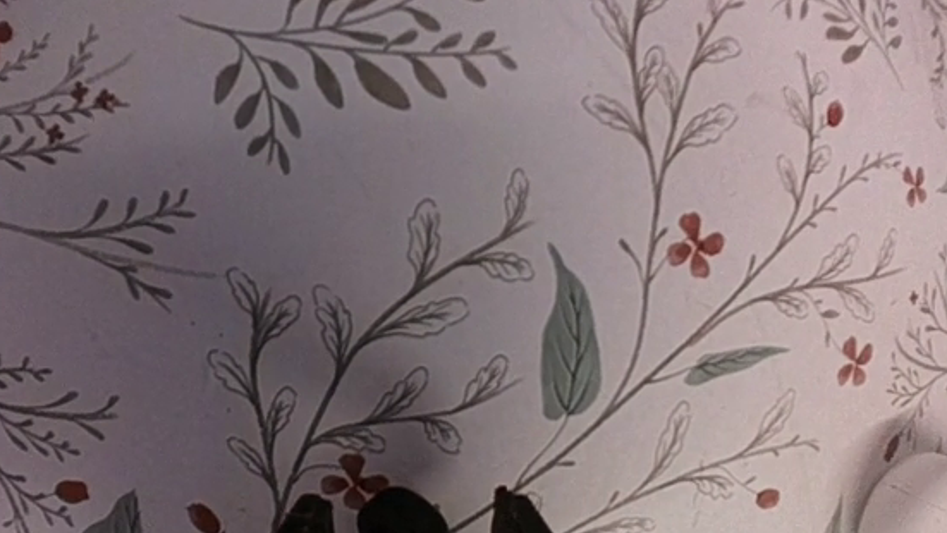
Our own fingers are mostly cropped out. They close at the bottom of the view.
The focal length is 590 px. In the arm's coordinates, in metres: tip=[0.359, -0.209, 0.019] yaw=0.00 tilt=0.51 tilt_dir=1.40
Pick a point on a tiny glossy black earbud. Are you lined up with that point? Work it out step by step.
Tiny glossy black earbud: at (404, 530)
Going straight down, the gripper lands at: (406, 486)
Error right in the picture ≈ -0.001 m
Error up in the picture ≈ -0.007 m
Picture right, in the arm's axes = (cos(yaw), sin(yaw)) = (cos(0.00), sin(0.00)) = (1.000, 0.000)
Picture up, in the arm's axes = (-sin(yaw), cos(yaw)) = (0.000, 1.000)
Move = error right × picture right + error up × picture up = -0.001 × (1.000, 0.000) + (-0.007) × (0.000, 1.000) = (-0.001, -0.007) m
New position = tip + move = (0.359, -0.209) + (-0.001, -0.007) = (0.358, -0.216) m
Distance to move = √((-0.001)² + (-0.007)²) = 0.007 m
Lined up (within 0.02 m)? 0.007 < 0.02, so yes
